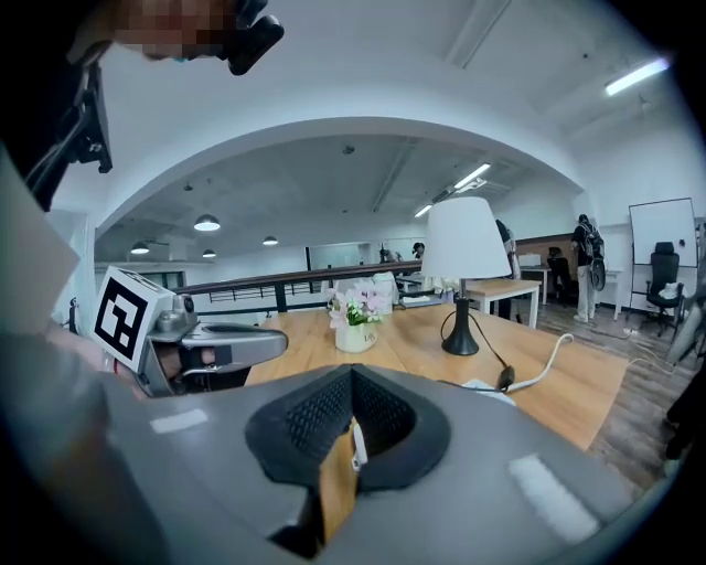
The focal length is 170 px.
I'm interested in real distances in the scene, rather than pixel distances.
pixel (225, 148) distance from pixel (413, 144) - 303.0 cm
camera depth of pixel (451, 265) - 29.9 cm
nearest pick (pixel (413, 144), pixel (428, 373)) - Pixel (428, 373)
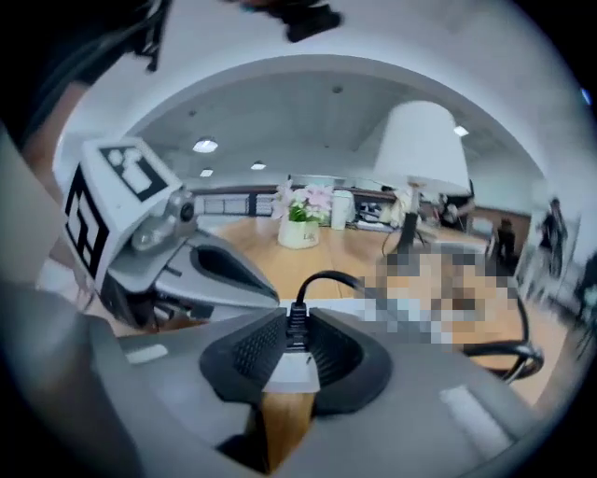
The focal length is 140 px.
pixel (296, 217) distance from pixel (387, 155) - 25.1 cm
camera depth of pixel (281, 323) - 9.7 cm
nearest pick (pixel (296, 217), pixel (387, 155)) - Pixel (387, 155)
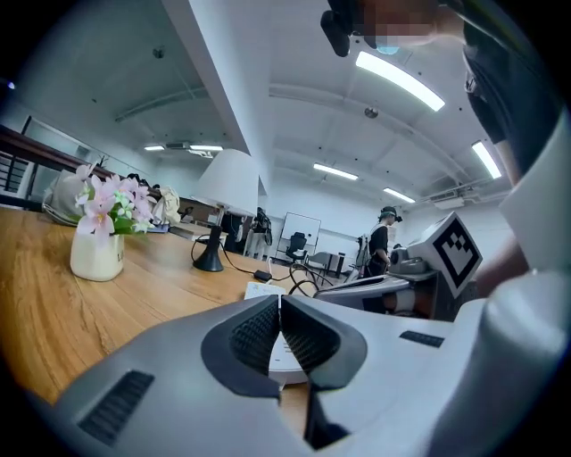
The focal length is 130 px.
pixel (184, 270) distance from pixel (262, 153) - 302.2 cm
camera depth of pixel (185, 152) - 369.4 cm
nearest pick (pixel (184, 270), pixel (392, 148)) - Pixel (184, 270)
